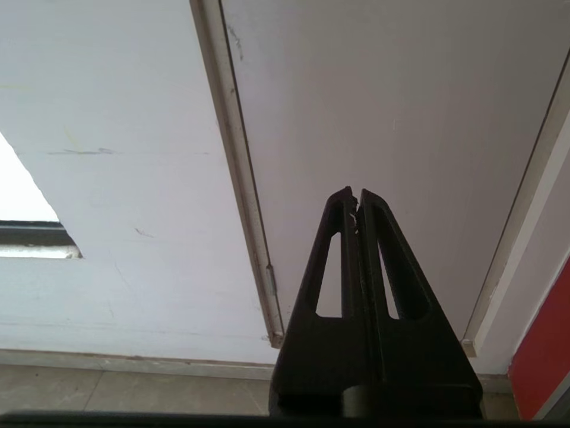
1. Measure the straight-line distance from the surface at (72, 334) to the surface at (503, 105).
~130.6 centimetres
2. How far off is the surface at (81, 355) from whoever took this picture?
~131.8 centimetres
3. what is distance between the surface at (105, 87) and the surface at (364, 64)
~41.1 centimetres
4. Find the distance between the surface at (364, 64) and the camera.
~58.6 centimetres
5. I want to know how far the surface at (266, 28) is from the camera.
~57.7 centimetres
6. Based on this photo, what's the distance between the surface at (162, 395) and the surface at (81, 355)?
~30.1 centimetres
